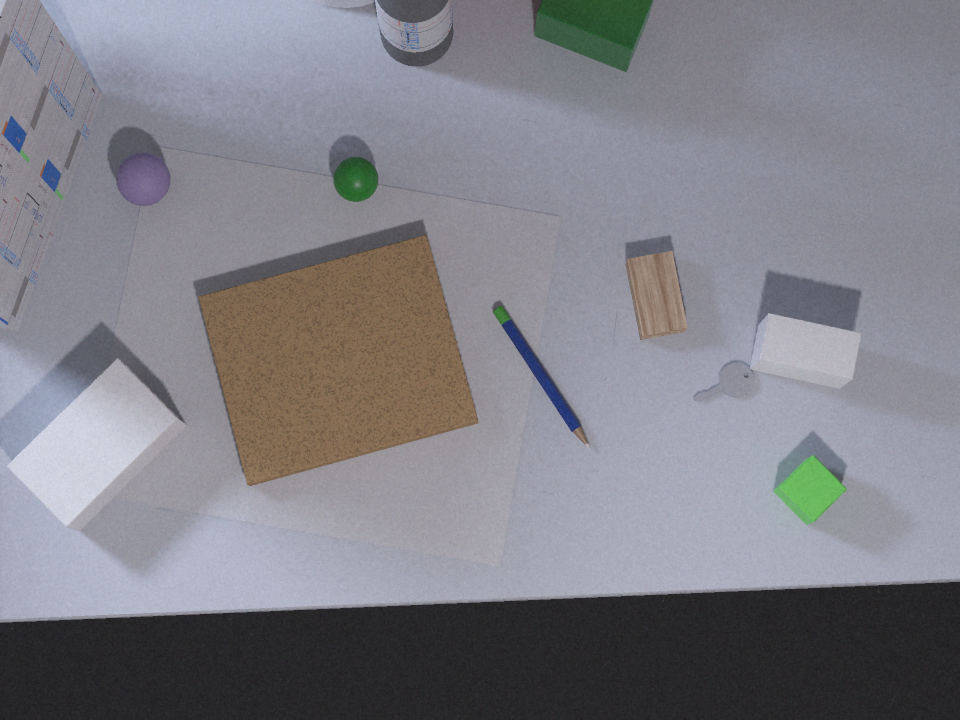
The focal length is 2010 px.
The straight-line distance between the ball near (355, 179) and the surface at (426, 295) is 11 centimetres.
The estimated depth of the pencil near (540, 373) from the camera is 159 centimetres.
The camera is separated from the block near (656, 295) by 159 centimetres.
